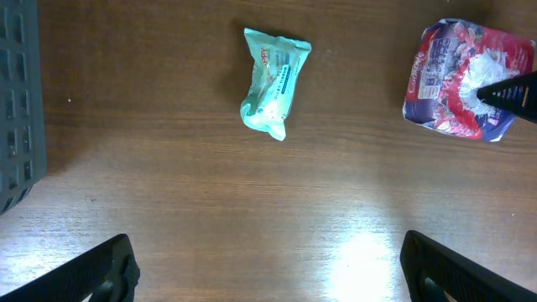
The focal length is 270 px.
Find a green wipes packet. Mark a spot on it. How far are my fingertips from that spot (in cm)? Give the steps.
Where the fingertips would meet: at (266, 248), depth ≈ 9.5 cm
Green wipes packet: at (280, 53), depth ≈ 31.3 cm
Forward = object depth − fingertip depth = 31.3 − 9.5 = 21.8 cm
Right of the fingertips ≈ 1.4 cm
Down from the fingertips ≈ -14.7 cm
Distance = √(forward² + right² + down²) = √(21.8² + 1.4² + (-14.7)²) = 26.3 cm
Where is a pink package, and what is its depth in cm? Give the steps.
Position in the image: (471, 55)
Edge pixels: (451, 135), (484, 27)
Apparent size = √((484 − 451)² + (135 − 27)²) = 113 px
Real size ≈ 13.2 cm
Depth = focal length × real size / apparent size = 270 × 13.2 / 113 = 31.5 cm
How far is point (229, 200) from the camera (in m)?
0.377
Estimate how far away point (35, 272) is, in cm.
35.9
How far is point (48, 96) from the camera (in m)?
0.325
